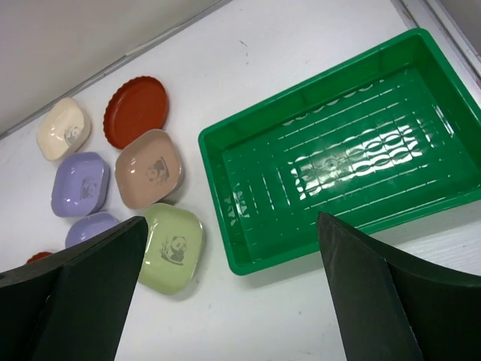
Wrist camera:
Q1. Which direction and how far sideways to align the fingertips with the olive green plate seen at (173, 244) in millimeters? Format: JSON Positive means left.
A1. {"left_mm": 118}

Q2. Along the gripper's pointing direction, would the olive green plate lie beyond a 300 millimeters advance? Format: JSON
A2. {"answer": false}

